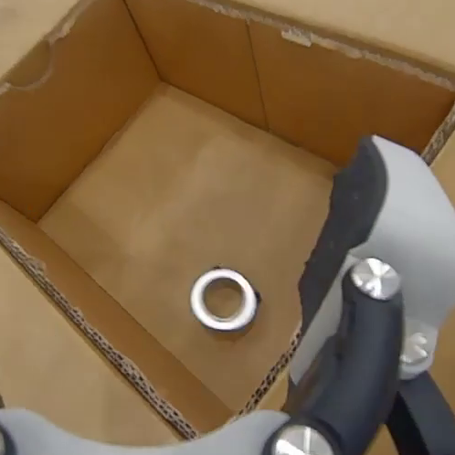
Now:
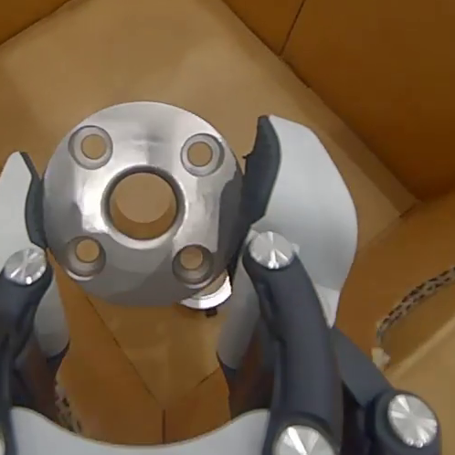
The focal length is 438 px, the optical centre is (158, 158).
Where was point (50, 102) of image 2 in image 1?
[111, 219]
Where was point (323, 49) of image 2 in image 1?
[288, 118]
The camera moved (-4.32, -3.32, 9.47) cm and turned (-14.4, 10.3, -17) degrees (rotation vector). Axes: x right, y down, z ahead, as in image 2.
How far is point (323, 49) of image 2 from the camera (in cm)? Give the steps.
Same point in image 1: (288, 118)
Lens distortion: small
With the camera's turn undone = (288, 118) rotated by (14.4, -10.3, 17) degrees = (233, 37)
Shift in x = 233 - 323 = -90 px
Pixels from centre = 233 - 158 = 75 px
Depth = (focal length * move right - pixels from centre * move ahead) / shift = (438 * (-4.32) - 75 * 9.47) / (-90) = (-1892.16 - 710.25) / (-90) = -2602.41 / (-90) = 28.9 cm
